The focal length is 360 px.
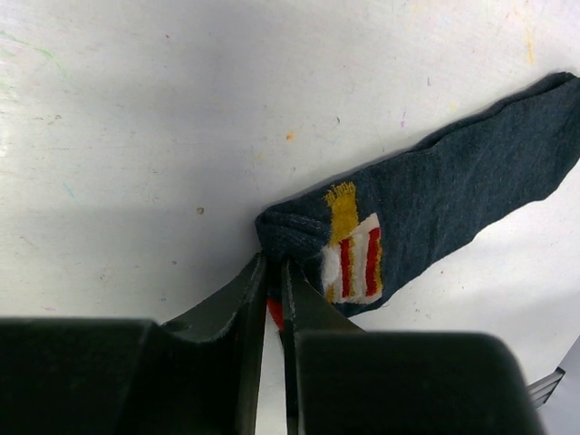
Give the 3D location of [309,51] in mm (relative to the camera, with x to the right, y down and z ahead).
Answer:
(7, -59, 123)

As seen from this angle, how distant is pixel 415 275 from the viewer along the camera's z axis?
0.201 metres

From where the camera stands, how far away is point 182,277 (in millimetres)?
140

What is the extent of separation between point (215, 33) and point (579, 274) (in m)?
0.457

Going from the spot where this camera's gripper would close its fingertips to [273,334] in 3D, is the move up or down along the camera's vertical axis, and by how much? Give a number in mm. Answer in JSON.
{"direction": "down", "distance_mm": 41}

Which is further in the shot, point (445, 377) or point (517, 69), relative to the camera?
point (517, 69)

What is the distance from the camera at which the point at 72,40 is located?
91 millimetres

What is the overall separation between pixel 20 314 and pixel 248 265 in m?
0.077

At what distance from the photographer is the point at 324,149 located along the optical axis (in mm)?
145

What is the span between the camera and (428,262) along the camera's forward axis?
20.0cm

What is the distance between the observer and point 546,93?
18.9 cm

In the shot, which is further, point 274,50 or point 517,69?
point 517,69

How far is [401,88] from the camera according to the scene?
0.150m

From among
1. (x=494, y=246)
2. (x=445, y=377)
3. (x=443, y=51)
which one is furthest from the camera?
(x=494, y=246)

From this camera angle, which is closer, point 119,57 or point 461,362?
point 461,362

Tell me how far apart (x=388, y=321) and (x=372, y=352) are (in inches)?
8.47

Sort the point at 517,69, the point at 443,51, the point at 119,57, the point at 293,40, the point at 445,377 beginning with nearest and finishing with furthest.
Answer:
the point at 445,377, the point at 119,57, the point at 293,40, the point at 443,51, the point at 517,69

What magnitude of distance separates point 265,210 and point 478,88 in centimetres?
12.2

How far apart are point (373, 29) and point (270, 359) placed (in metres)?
0.163

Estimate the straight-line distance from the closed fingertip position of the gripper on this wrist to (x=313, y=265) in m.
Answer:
0.017

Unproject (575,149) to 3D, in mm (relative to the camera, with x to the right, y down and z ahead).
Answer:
(186, -46, 227)

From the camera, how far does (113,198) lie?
114 millimetres

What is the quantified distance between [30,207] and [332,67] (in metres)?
0.109

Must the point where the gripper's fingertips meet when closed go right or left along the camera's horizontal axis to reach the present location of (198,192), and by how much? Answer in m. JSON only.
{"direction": "left", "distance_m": 0.026}

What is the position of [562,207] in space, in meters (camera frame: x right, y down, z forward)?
(0.222, -0.010, 0.285)

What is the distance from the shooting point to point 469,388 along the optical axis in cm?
3.0

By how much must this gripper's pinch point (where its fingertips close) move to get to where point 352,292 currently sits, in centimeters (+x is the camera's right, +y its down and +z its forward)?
(3.7, 1.8, 2.6)
